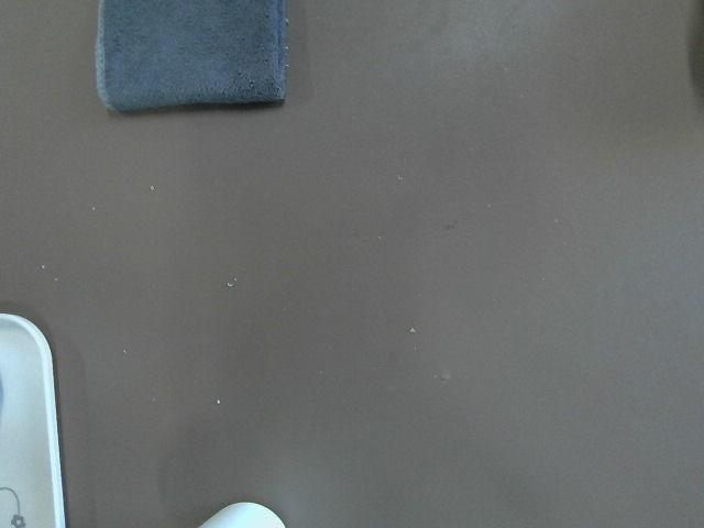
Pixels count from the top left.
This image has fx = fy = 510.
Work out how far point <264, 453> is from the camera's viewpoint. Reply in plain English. Close to 33.2 cm.
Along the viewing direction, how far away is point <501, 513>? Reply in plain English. 31.3 cm from the camera.
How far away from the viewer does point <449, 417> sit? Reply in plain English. It's about 31.7 cm away.
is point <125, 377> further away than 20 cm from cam Yes
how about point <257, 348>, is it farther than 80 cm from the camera No
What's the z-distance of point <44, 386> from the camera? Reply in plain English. Its depth is about 34.1 cm.
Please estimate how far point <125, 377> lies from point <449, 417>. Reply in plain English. I get 21.6 cm.
